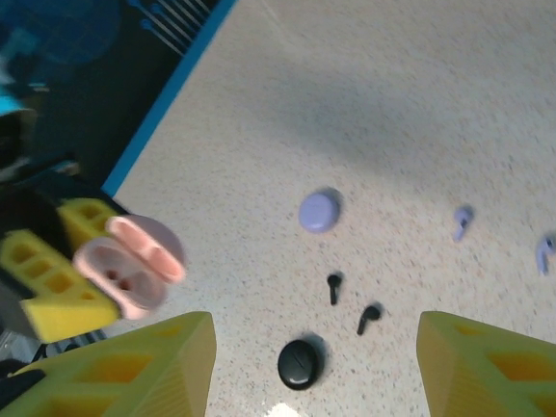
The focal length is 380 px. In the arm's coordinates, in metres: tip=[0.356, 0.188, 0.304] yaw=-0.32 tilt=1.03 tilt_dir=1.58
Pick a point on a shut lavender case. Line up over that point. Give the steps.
Shut lavender case: pixel (318, 211)
Where the gripper would land: (476, 369)
Gap right in the image ≈ -0.139 m
Gap up in the image ≈ 0.170 m
Image right, in the arm's axes = (cos(yaw), sin(yaw)) = (cos(-0.32), sin(-0.32)) = (0.949, -0.315)
Image up, in the arm's axes = (-sin(yaw), cos(yaw)) = (0.315, 0.949)
Move = gap right × image right + gap up × image up = -0.139 × (0.949, -0.315) + 0.170 × (0.315, 0.949) = (-0.078, 0.205) m
Goal = tip + move = (0.356, 0.188) + (-0.078, 0.205) = (0.278, 0.393) m
Length of the move = √((-0.078)² + 0.205²) = 0.219 m
Lined up before the move (within 0.02 m)? 0.219 ≥ 0.02, so no
